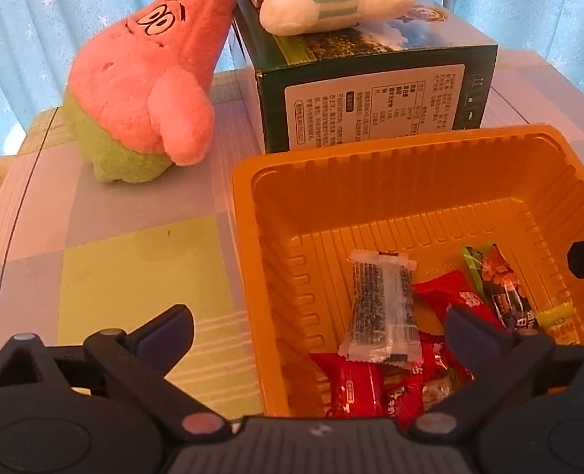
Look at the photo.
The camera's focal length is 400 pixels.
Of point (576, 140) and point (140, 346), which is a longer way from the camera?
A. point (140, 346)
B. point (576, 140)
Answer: B
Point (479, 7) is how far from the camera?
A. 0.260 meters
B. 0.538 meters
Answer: B
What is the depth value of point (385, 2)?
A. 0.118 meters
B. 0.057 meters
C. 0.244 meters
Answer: C
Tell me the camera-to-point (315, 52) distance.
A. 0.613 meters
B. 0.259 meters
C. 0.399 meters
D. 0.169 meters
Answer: B
